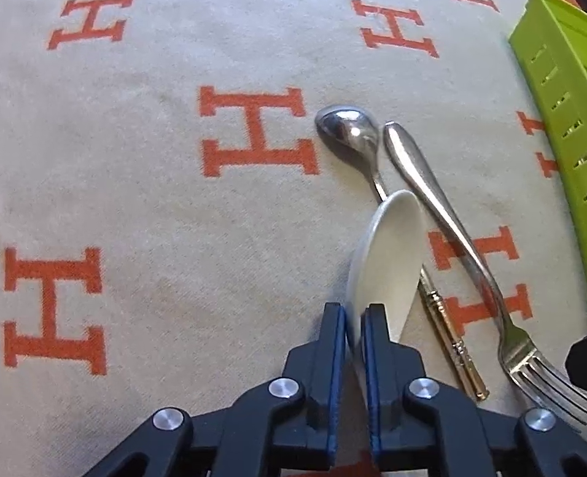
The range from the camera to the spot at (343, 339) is eleven centimetres.
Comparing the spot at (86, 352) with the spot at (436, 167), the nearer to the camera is the spot at (86, 352).
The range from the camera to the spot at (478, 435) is six centimetres.
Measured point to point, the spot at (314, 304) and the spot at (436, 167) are eight centimetres apart.
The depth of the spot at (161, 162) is fourteen centimetres.
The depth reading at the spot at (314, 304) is thirteen centimetres.
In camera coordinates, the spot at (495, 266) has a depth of fifteen centimetres.
